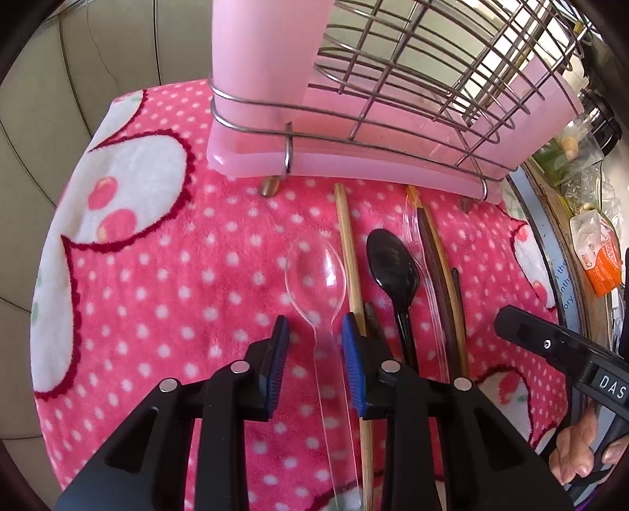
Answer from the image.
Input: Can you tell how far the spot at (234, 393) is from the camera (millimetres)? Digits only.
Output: 66
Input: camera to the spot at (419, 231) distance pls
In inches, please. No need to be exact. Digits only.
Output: 7
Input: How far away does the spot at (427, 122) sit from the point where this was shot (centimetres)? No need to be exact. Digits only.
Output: 18
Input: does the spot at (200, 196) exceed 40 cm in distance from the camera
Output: No.
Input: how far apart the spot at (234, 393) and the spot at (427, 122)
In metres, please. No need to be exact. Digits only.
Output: 0.24
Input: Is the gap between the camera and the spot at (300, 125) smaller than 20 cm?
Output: Yes.
